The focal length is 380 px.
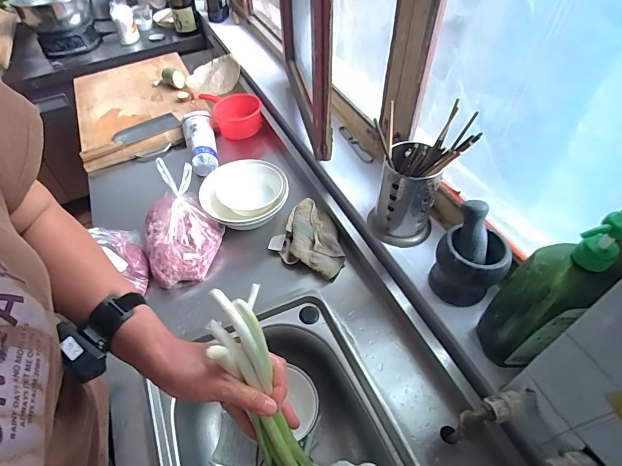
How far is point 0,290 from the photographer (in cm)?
26.8

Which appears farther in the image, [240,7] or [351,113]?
[240,7]

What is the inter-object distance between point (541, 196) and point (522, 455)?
1.235ft

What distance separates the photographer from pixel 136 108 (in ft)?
4.028

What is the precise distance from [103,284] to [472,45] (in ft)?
2.216

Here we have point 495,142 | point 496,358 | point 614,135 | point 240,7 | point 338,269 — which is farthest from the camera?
point 240,7

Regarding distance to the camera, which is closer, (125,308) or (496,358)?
(125,308)

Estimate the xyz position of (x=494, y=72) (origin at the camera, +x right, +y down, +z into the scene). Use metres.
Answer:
(0.291, -0.258, 0.643)

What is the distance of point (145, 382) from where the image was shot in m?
0.632

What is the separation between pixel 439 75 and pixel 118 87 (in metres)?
1.151

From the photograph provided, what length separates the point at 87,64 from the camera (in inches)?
59.84

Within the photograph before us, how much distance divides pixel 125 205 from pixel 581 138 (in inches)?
41.00

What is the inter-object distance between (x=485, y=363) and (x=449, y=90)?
0.473 m

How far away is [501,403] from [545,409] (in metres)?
0.048

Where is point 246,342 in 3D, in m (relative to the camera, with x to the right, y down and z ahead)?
(-0.072, 0.122, 0.413)

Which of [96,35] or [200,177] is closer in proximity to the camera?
[200,177]

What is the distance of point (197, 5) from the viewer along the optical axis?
1607 mm

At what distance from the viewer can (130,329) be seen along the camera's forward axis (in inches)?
15.89

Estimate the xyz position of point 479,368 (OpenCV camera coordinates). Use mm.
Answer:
(254, 208, 611)

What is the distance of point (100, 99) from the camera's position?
127.1cm

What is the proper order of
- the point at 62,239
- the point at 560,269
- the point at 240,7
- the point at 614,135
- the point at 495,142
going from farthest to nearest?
the point at 240,7 → the point at 495,142 → the point at 614,135 → the point at 560,269 → the point at 62,239

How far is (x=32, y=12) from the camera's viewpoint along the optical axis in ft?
4.738

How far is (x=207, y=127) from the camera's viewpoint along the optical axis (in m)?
1.077
